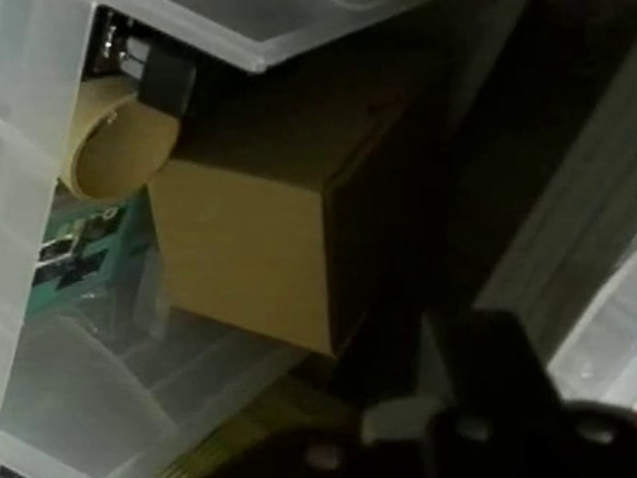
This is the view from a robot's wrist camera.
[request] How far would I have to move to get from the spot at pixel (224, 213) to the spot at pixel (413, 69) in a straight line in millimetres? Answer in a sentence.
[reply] I get 130 mm.
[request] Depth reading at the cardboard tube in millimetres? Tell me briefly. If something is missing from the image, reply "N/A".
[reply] Estimated at 483 mm.
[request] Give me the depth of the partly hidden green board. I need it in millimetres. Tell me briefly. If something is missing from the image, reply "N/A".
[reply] About 528 mm.
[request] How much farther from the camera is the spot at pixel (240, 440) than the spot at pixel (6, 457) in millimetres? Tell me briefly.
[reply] 109 mm.
